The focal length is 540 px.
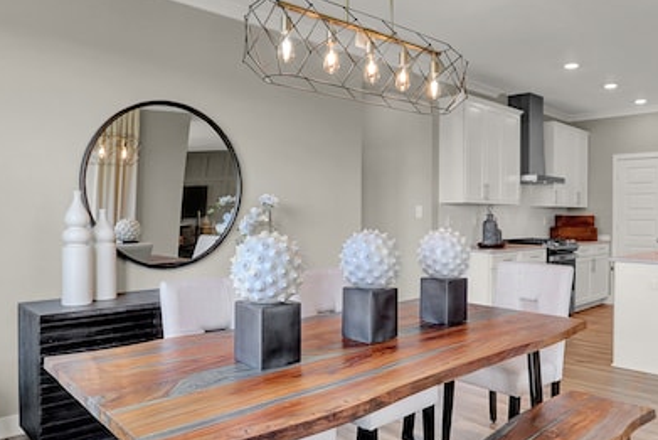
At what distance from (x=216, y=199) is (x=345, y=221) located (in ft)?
3.79

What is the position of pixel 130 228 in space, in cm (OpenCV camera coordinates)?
(-122, 5, 341)

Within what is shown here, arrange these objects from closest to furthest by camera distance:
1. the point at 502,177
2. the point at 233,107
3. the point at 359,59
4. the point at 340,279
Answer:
the point at 340,279, the point at 233,107, the point at 359,59, the point at 502,177

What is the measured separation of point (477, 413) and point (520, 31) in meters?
2.90

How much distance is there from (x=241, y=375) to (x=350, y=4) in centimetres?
295

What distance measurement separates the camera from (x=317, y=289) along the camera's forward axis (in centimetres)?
264

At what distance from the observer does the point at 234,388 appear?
1.38 meters

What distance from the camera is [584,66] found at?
5.10m

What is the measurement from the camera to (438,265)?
7.02ft

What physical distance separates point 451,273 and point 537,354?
2.19 ft

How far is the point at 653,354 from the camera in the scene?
3.97 m

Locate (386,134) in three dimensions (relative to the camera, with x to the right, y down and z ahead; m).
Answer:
(0.59, -0.87, 5.46)

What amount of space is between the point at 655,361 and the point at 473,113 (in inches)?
110

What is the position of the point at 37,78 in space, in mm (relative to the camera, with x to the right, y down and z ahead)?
(-1598, -779, 3053)

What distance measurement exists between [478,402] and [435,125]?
9.73 feet

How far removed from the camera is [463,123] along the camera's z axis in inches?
211

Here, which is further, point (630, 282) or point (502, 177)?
point (502, 177)

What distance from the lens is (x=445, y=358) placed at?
5.43 ft

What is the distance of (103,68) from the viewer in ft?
10.7

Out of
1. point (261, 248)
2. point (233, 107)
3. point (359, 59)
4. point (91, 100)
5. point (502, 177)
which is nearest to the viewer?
point (261, 248)

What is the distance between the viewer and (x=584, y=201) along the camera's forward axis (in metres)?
7.41

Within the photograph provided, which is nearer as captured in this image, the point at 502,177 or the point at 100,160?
the point at 100,160

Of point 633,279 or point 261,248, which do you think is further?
point 633,279
